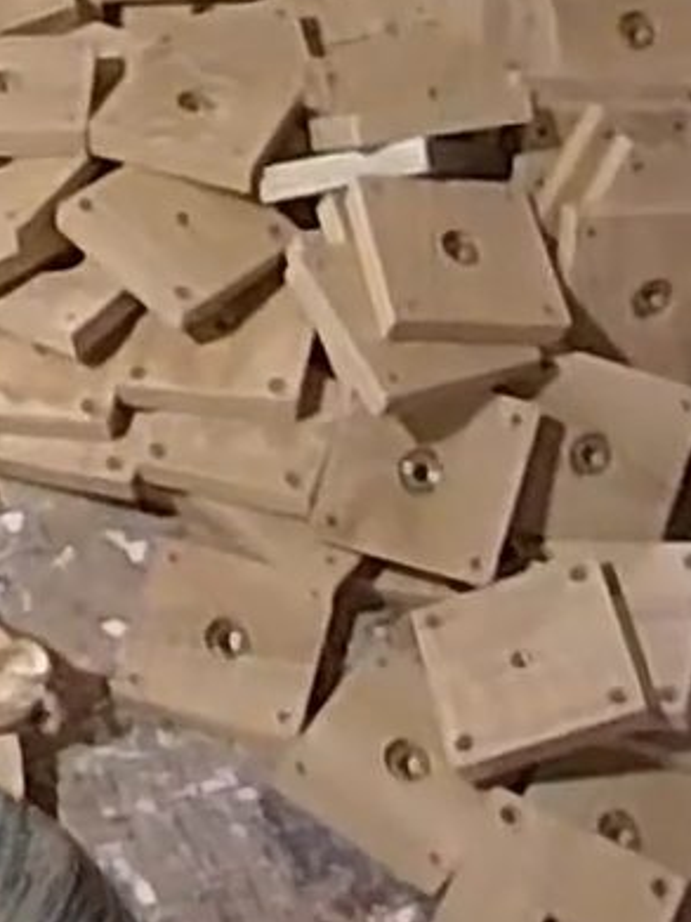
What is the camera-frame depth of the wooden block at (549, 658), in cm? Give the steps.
Edges: (430, 699), (631, 634)
Real size across the line of sight ~ 8.8 cm
Size in pixels = sqrt((631 - 430)**2 + (699 - 634)**2) = 211 px
Focal length ~ 1740 px
Depth = focal length * real size / size in pixels = 1740 * 8.8 / 211 = 72.6 cm
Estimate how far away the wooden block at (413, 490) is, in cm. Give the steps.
Edges: (326, 444), (520, 496)
Real size across the line of sight ~ 8.7 cm
Size in pixels = sqrt((520 - 326)**2 + (496 - 444)**2) = 201 px
Depth = focal length * real size / size in pixels = 1740 * 8.7 / 201 = 75.3 cm
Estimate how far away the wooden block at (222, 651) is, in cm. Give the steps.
Edges: (133, 611), (319, 669)
Real size across the line of sight ~ 8.7 cm
Size in pixels = sqrt((319 - 133)**2 + (669 - 611)**2) = 195 px
Depth = focal length * real size / size in pixels = 1740 * 8.7 / 195 = 77.6 cm
